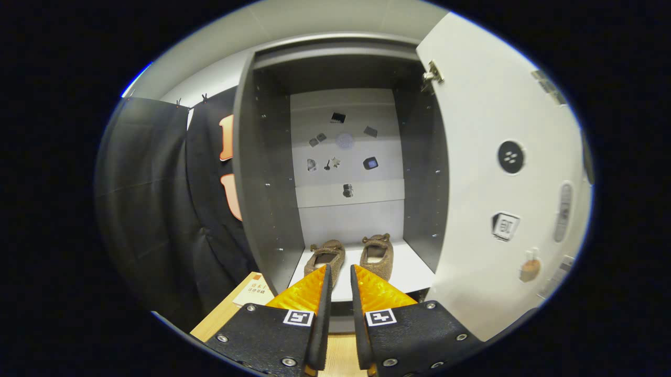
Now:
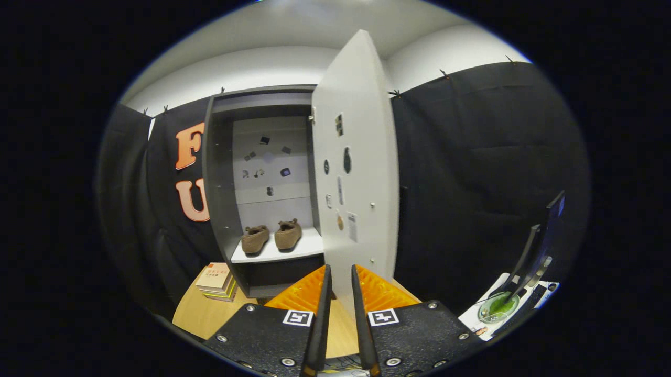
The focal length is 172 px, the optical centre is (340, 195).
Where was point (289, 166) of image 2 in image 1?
[376, 155]
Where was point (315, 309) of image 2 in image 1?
on the gripper
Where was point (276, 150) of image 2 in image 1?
[355, 131]
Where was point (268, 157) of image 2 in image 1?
[344, 142]
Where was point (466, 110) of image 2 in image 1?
out of view
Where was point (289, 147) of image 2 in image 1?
[374, 128]
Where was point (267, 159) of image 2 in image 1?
[342, 144]
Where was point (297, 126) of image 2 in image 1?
[384, 101]
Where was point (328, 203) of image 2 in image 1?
[499, 232]
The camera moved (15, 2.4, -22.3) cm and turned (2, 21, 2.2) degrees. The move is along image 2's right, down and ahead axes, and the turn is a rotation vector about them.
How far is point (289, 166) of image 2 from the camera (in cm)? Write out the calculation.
Match in image 1: (376, 155)
Lens distortion: too large to triangulate
Depth by eye ~ 77.1 cm
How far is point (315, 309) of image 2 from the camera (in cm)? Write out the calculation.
Match in image 1: it moves with the camera, so can't triangulate
Depth by eye ~ 7.8 cm
